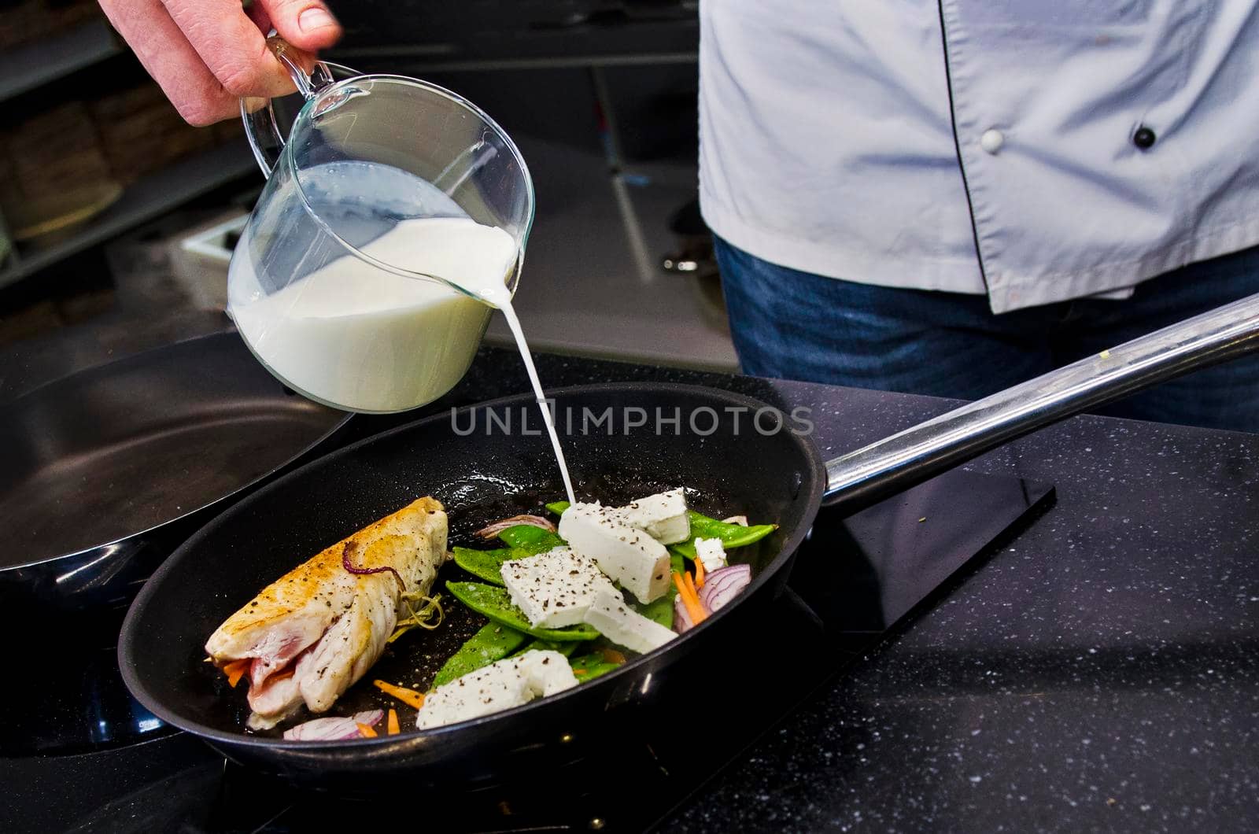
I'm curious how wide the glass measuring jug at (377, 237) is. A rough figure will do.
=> Something like 11 centimetres.
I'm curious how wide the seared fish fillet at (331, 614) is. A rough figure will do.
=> Something like 5 centimetres.
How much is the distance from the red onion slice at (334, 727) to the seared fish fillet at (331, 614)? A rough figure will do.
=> Roughly 5 centimetres.
